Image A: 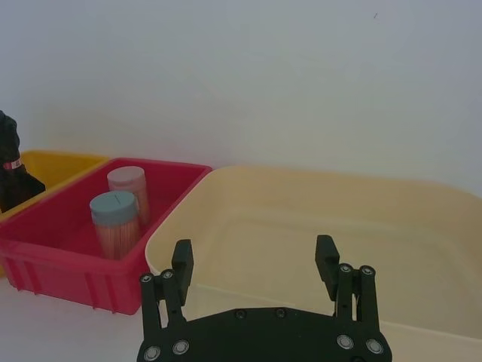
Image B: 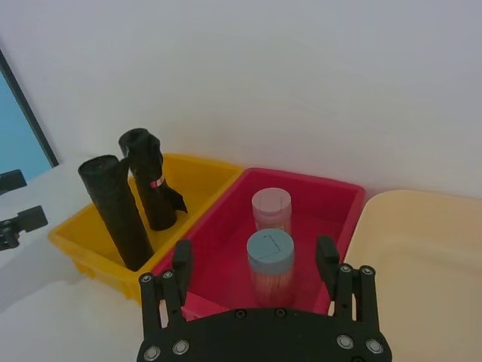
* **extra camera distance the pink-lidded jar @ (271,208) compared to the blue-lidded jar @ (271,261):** 69 millimetres
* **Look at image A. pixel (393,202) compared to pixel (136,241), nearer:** pixel (136,241)
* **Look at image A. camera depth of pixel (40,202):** 364 millimetres
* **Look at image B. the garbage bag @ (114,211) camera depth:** 350 millimetres
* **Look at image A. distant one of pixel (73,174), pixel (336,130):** pixel (73,174)
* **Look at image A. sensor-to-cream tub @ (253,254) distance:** 390 millimetres
